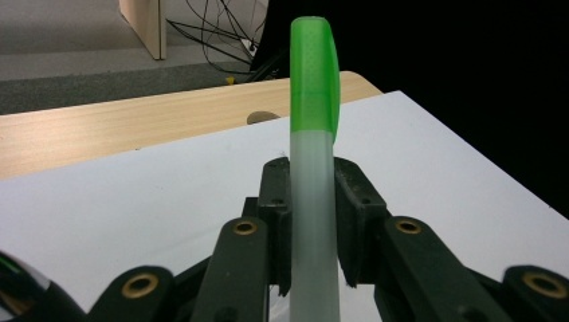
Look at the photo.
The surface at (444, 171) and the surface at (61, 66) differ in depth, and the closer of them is the surface at (444, 171).
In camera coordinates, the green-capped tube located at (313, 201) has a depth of 0.3 ft.
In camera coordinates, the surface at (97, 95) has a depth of 4.0 ft.
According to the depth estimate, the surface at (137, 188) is 0.7 ft from the camera.
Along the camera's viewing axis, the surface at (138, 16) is 5.0 ft out.
